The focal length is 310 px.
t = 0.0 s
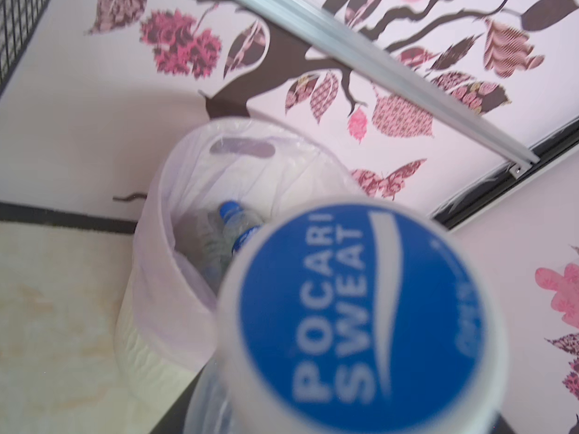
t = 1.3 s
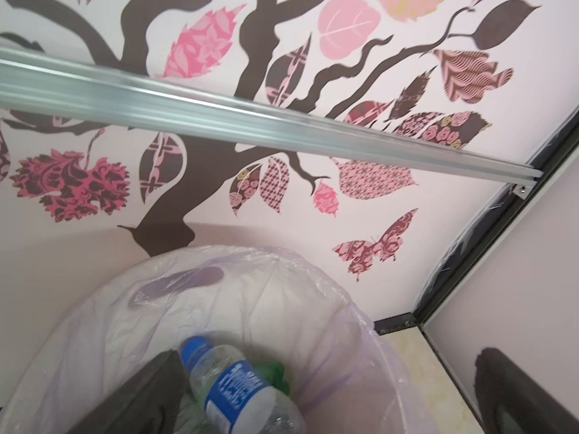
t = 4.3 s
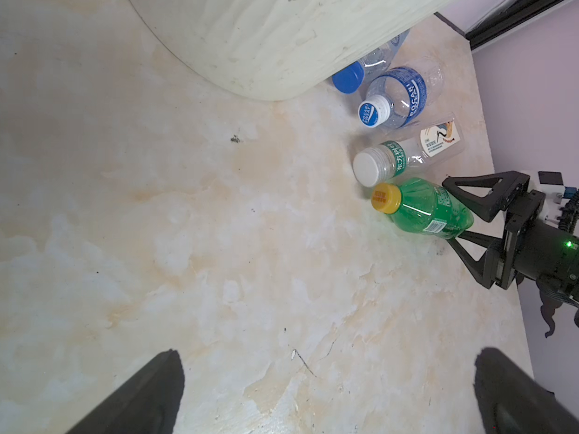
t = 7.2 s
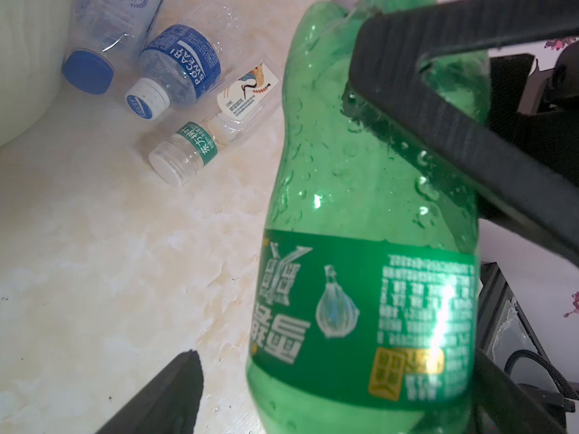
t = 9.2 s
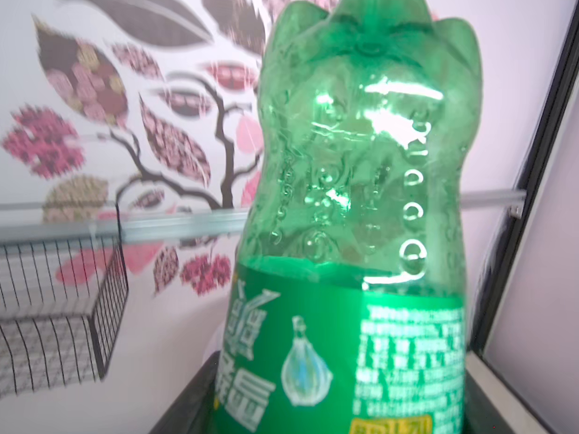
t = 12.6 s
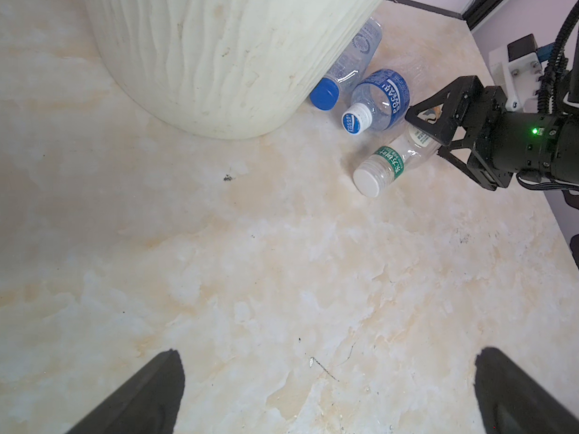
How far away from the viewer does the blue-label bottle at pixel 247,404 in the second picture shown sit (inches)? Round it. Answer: 12
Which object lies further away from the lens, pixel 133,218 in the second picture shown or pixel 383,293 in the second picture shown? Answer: pixel 383,293 in the second picture shown
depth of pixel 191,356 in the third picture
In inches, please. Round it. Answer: 9
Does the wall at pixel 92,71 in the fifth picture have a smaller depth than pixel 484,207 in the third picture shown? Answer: No
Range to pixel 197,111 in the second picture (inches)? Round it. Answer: 10
